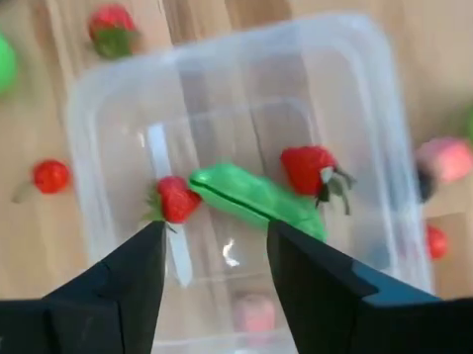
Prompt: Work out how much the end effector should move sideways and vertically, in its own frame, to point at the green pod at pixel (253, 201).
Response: Right by 29 millimeters and down by 27 millimeters

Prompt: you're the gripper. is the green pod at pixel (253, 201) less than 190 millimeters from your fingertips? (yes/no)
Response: Yes

